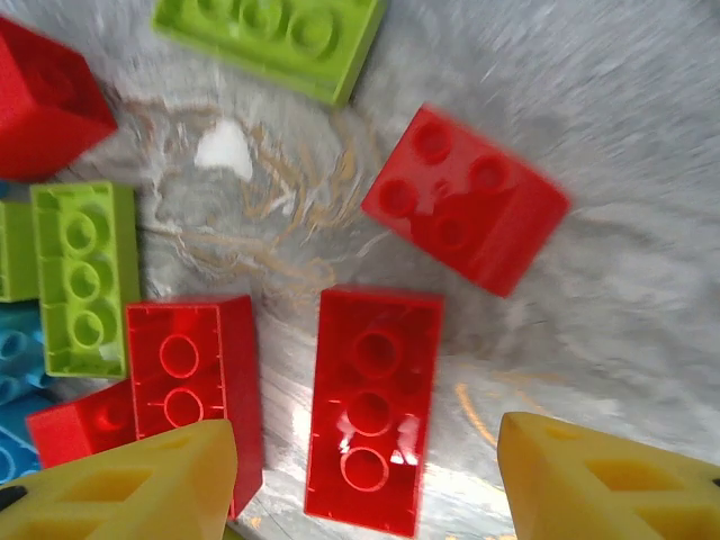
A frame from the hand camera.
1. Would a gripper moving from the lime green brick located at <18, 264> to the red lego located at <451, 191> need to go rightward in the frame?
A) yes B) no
A
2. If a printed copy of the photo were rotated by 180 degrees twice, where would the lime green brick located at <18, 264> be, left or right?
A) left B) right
A
